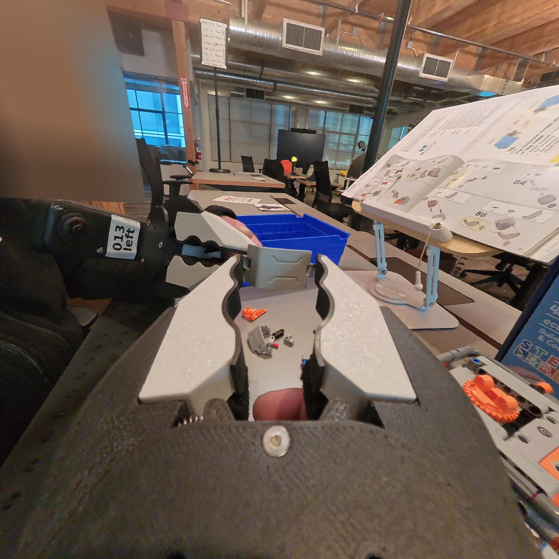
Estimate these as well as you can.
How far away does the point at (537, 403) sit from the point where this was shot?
The depth is 154 millimeters.

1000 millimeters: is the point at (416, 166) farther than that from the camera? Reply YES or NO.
NO

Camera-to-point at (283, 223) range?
About 679 millimeters from the camera.

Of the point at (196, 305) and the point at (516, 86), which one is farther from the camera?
That's the point at (516, 86).

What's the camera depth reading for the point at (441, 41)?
4266 millimeters or so.

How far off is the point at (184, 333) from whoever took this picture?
About 79 millimeters from the camera.

